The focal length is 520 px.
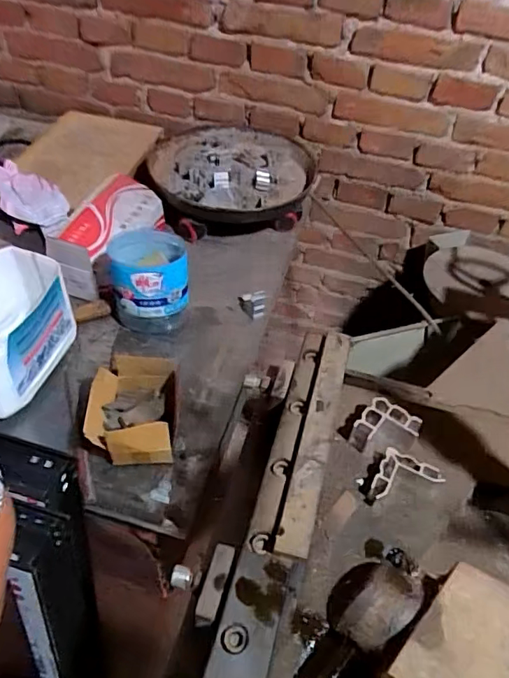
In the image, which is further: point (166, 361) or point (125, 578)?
point (125, 578)

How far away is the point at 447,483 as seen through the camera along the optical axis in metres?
0.501

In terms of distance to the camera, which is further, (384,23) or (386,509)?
(384,23)

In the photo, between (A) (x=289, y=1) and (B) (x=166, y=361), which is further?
(A) (x=289, y=1)

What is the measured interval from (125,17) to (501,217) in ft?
2.890

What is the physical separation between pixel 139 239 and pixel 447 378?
505 mm

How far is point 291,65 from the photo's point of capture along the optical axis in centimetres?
104.6

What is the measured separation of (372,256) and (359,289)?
11.0 centimetres

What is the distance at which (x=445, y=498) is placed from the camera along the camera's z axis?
0.494 m

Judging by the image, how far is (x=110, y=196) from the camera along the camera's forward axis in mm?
920

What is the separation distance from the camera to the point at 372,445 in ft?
1.717

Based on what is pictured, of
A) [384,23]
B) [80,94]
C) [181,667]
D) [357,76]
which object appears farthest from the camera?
[80,94]

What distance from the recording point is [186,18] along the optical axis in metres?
1.009

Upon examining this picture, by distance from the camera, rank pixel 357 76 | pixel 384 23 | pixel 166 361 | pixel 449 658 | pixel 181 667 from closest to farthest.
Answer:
pixel 449 658 < pixel 181 667 < pixel 166 361 < pixel 384 23 < pixel 357 76

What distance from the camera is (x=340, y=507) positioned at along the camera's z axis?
48.0 centimetres

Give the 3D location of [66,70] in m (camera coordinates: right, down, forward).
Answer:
(-0.416, -0.594, 1.156)

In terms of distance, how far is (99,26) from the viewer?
1.069m

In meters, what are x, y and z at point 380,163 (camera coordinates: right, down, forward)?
(0.269, -0.375, 1.120)

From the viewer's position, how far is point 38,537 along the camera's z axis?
0.537 m

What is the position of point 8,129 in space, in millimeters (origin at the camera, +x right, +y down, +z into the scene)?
(-580, -493, 1231)

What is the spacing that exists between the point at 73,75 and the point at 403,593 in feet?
3.977

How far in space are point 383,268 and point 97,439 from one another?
858mm

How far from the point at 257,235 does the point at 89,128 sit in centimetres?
46.7
